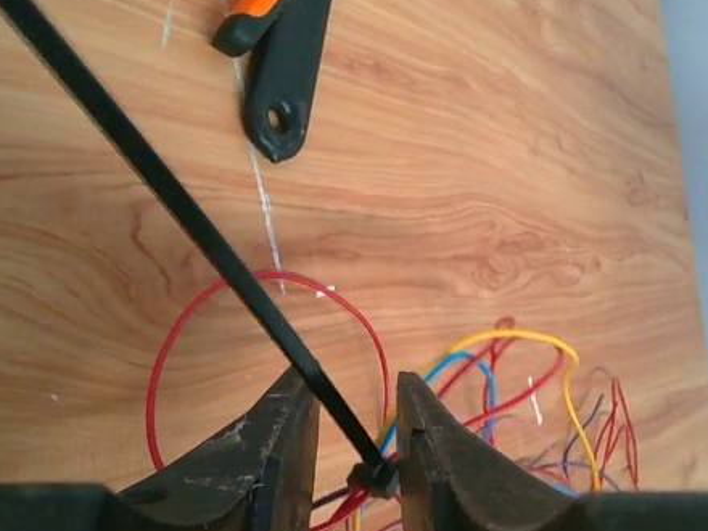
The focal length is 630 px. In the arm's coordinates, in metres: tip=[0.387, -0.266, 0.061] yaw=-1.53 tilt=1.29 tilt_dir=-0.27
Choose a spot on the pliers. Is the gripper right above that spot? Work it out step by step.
Pliers: pixel (280, 12)
Going straight down, the gripper lands at: (232, 396)
Gap right in the image ~ -0.004 m
Gap up in the image ~ 0.123 m
Image right, in the arm's axes = (cos(yaw), sin(yaw)) = (cos(-1.53), sin(-1.53)) = (0.041, -0.999)
Image up, in the arm's axes = (-sin(yaw), cos(yaw)) = (0.999, 0.041)
Move = gap right * image right + gap up * image up = -0.004 * (0.041, -0.999) + 0.123 * (0.999, 0.041) = (0.123, 0.009) m
New position = tip + move = (0.387, -0.266) + (0.123, 0.009) = (0.510, -0.257) m
Length of the move = sqrt(0.123**2 + 0.009**2) = 0.123 m
Lined up (within 0.02 m)? 0.123 >= 0.02, so no
